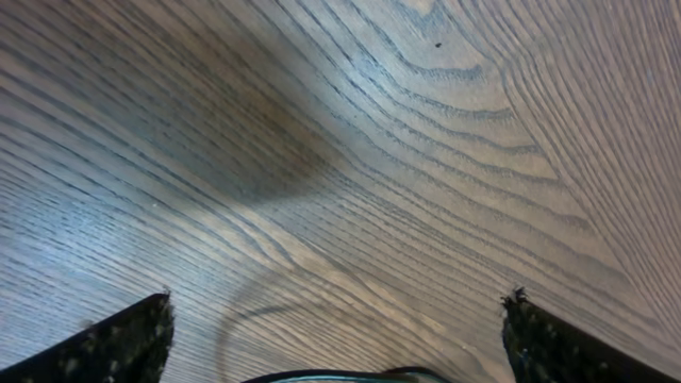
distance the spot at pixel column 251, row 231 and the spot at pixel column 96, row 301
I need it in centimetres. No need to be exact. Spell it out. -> eight centimetres
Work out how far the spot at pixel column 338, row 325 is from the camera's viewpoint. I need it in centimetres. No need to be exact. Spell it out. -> twenty-one centimetres
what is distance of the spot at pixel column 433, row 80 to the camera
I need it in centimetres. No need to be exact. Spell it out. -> sixteen centimetres
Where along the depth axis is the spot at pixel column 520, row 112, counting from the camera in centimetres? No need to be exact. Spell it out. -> eighteen centimetres
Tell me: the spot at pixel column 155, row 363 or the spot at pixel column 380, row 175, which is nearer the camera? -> the spot at pixel column 155, row 363
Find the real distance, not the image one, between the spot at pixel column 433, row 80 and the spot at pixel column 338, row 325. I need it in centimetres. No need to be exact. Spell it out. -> fifteen centimetres
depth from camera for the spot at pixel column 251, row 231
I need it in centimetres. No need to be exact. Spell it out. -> seventeen centimetres
